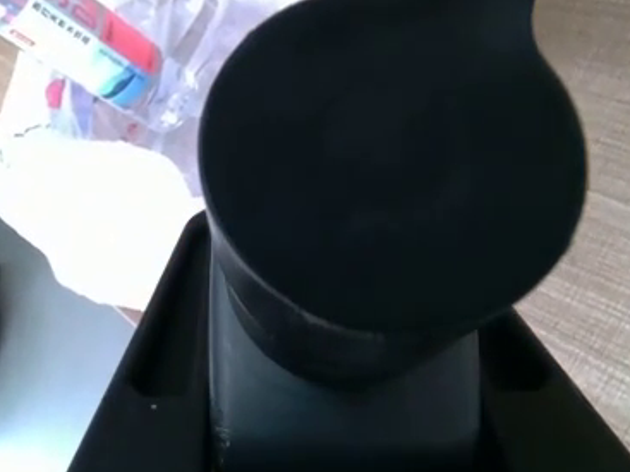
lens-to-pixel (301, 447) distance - 7 cm
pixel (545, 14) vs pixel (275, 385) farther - pixel (545, 14)
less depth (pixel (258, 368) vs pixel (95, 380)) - pixel (258, 368)
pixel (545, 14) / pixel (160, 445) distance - 30 cm
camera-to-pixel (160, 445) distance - 7 cm
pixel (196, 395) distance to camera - 8 cm
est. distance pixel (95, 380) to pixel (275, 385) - 156 cm
